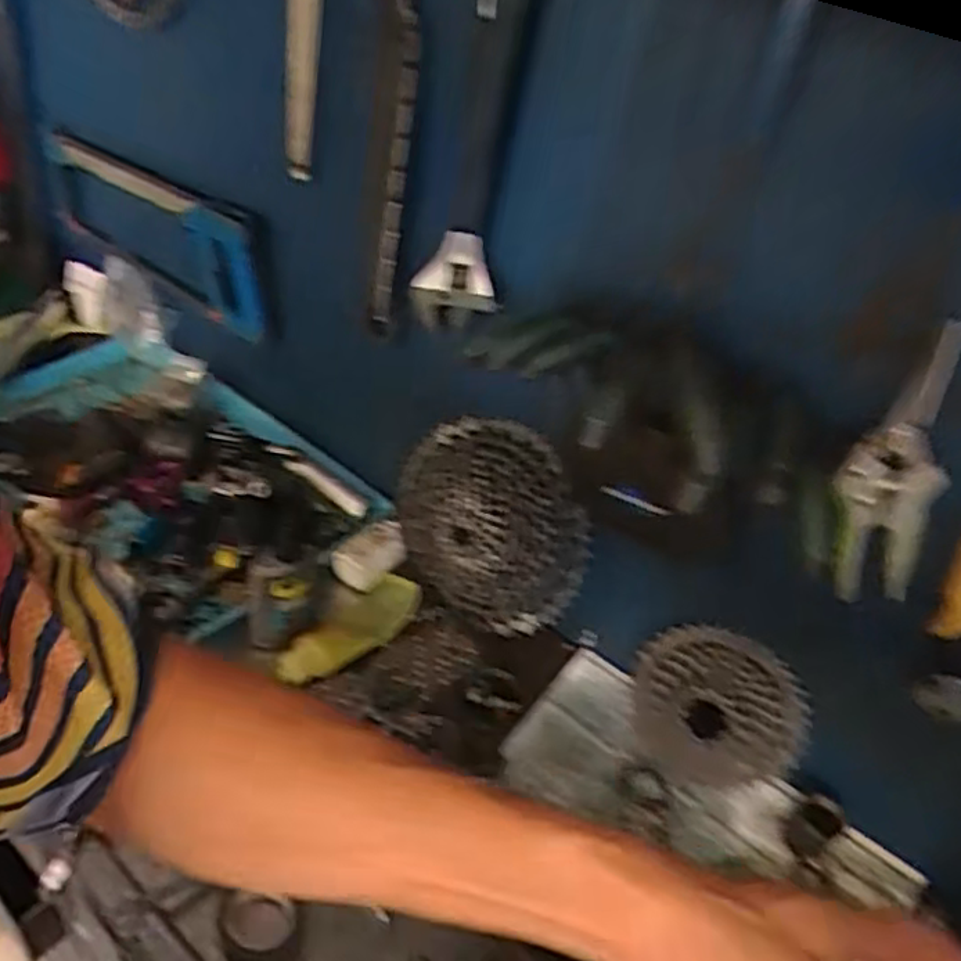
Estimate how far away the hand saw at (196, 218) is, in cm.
95.5
